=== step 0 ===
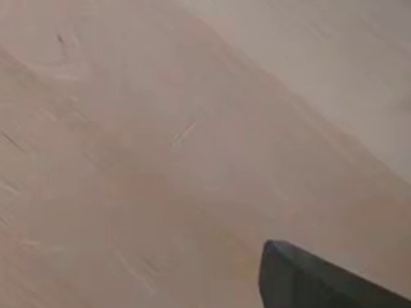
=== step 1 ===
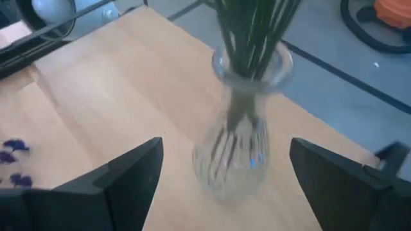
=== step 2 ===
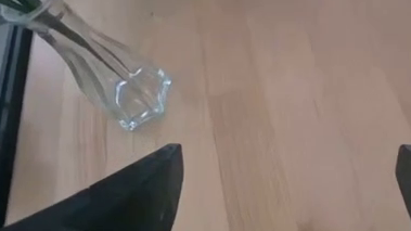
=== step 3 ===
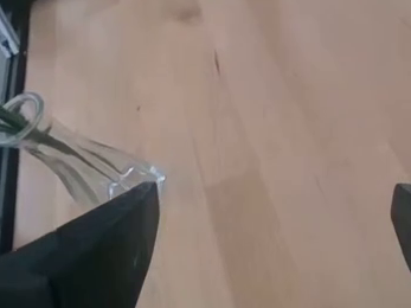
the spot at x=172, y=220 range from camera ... 31 cm
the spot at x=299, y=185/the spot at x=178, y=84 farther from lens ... The spot at x=178, y=84
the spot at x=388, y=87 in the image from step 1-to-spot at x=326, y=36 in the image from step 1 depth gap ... 29 cm
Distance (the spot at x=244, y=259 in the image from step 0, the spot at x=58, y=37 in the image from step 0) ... 9 cm
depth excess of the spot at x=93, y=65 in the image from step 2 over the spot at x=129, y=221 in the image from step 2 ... 18 cm
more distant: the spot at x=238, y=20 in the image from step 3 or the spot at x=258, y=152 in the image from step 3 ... The spot at x=238, y=20 in the image from step 3
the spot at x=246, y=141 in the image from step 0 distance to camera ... 17 cm
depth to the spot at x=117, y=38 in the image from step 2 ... 37 cm
